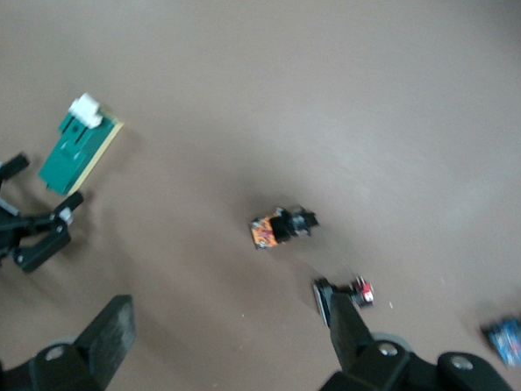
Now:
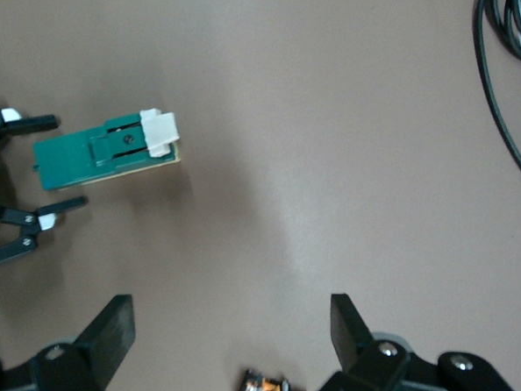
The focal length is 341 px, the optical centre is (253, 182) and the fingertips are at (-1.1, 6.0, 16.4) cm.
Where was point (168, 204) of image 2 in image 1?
[136, 155]
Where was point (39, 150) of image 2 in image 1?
[43, 175]
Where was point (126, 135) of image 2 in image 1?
[73, 127]
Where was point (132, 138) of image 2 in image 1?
[77, 127]
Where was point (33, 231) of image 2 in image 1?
[60, 222]
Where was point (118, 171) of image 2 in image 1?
[89, 153]
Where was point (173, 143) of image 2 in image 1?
[100, 110]
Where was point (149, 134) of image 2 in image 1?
[82, 116]
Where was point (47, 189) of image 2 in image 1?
[62, 193]
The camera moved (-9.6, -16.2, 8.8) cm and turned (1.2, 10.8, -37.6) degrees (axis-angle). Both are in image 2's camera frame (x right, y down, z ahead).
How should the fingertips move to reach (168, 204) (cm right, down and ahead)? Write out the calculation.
Match in image 1: (136, 155)
Lens distortion: small
Corrected for the turn = (136, 155) rotated by (-1.2, -10.8, 37.6) degrees = (107, 68)
Disparity in y = 68 − 204 = -136 px
Pixels from centre = 68 − 182 = -114 px
Depth = (focal length × move down − pixels from centre × move ahead) ÷ disparity = (341 × (-16.2) − (-114) × 8.8) ÷ (-136) = (-5524.2 − (-1003.2)) ÷ (-136) = -4521 ÷ (-136) = 33.2 cm
Right of the camera = (x − centre x) × depth ÷ focal length = (168 − 253) × 33.2 ÷ 341 = -8.3 cm
Down from the camera = (y − centre y) × depth ÷ focal length = (204 − 182) × 33.2 ÷ 341 = 2.1 cm
Offset = (right, down, depth) − fingertips = (-8.3, 2.1, 33.2) − (-1.1, 6.0, 16.4) = (-7.2, -3.9, 16.8) cm
Between the fingers? no
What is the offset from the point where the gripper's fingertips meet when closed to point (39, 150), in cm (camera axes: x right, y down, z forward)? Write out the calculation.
Match in image 1: (43, 175)
Lens distortion: small
Corrected for the turn = (43, 175) rotated by (-1.2, -10.8, 37.6) degrees = (3, 15)
Disparity in y = 15 − 150 = -135 px
Pixels from centre = 15 − 182 = -167 px
Depth = (focal length × move down − pixels from centre × move ahead) ÷ disparity = (341 × (-16.2) − (-167) × 8.8) ÷ (-135) = (-5524.2 − (-1469.6)) ÷ (-135) = -4054.6 ÷ (-135) = 30.0 cm
Right of the camera ≈ -19.1 cm
Down from the camera ≈ -2.9 cm
Offset = (right, down, depth) − fingertips = (-19.1, -2.9, 30.0) − (-1.1, 6.0, 16.4) = (-18.0, -8.9, 13.6) cm
Between the fingers? no
